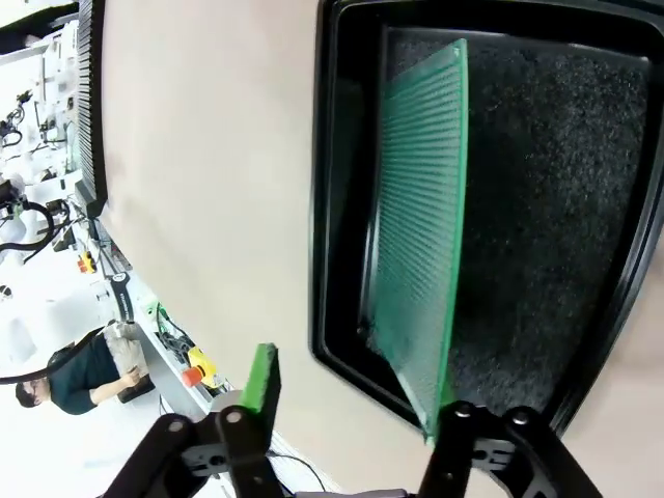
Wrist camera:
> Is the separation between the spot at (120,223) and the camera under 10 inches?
no
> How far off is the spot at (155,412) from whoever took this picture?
107.3 inches
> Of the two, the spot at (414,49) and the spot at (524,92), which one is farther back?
the spot at (414,49)
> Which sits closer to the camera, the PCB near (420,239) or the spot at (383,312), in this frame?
the PCB near (420,239)
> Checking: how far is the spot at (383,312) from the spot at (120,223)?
23.2 inches
